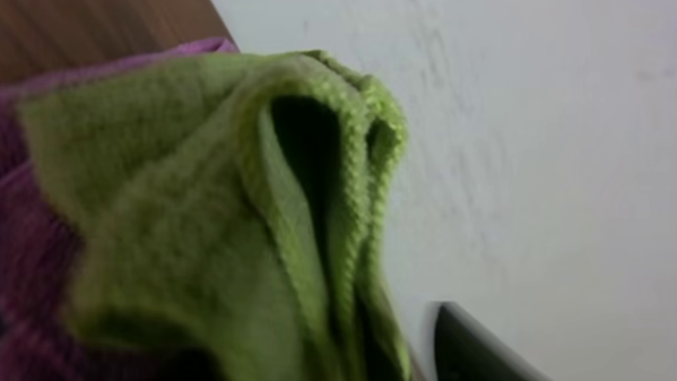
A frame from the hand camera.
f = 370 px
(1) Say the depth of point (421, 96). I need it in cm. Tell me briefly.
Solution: Point (421, 96) appears at a camera distance of 32.7 cm.
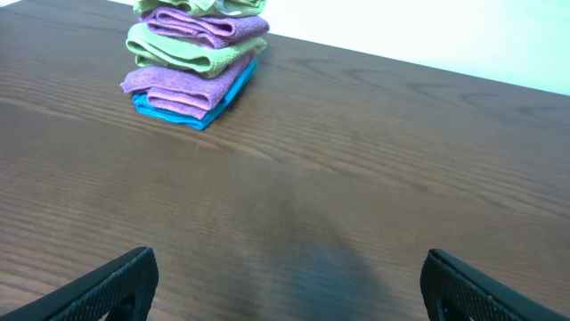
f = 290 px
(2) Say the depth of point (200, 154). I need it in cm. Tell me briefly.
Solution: Point (200, 154) appears at a camera distance of 31.5 cm.
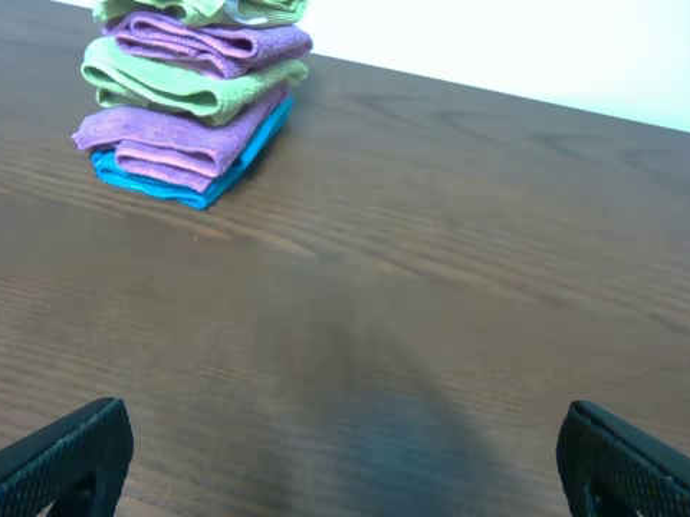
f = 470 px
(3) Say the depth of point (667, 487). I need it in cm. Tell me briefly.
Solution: Point (667, 487) appears at a camera distance of 6.5 cm.
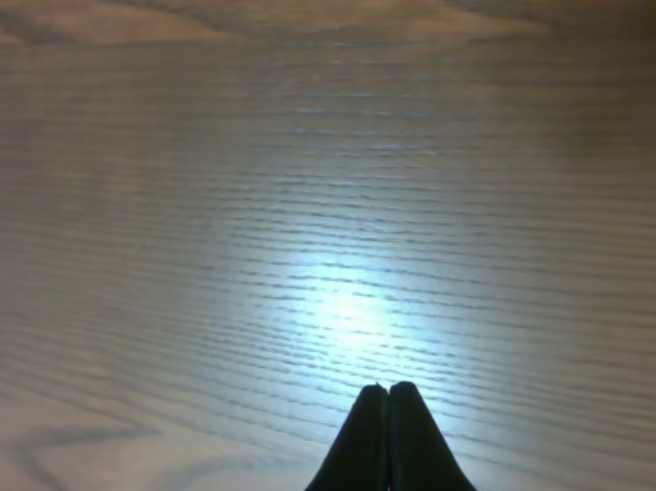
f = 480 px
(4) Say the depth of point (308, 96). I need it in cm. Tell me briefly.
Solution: Point (308, 96) appears at a camera distance of 16.8 cm.
